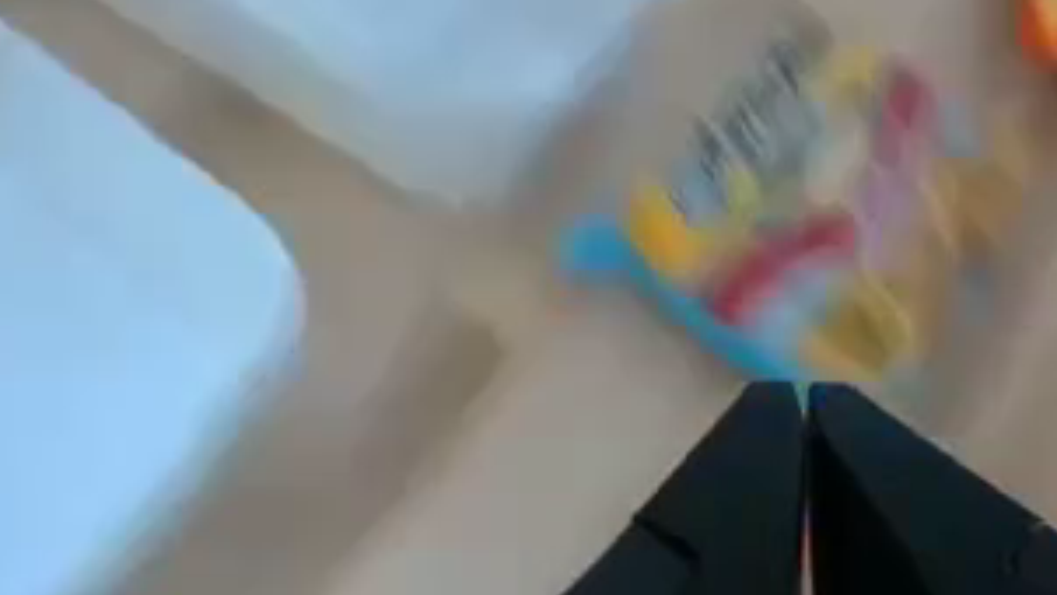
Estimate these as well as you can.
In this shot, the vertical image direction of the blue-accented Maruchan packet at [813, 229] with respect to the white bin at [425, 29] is down.
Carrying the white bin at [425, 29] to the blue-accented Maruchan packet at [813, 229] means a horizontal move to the right in the frame.
